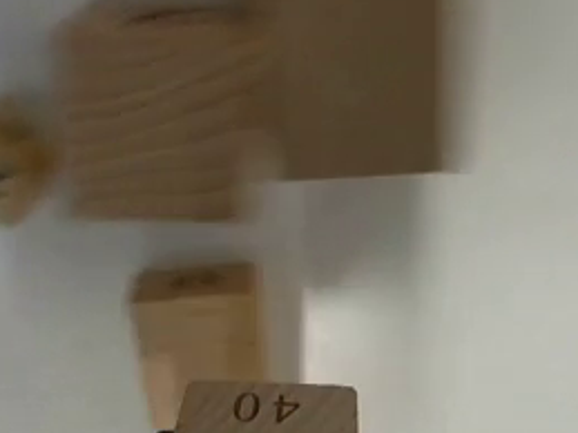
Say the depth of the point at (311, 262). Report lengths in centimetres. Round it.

18 cm.

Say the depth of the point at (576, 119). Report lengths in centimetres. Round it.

17 cm.

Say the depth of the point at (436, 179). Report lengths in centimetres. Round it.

17 cm.

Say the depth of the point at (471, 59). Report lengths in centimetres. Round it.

16 cm.

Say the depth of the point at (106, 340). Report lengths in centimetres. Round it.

18 cm.

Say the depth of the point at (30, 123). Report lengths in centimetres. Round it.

16 cm.

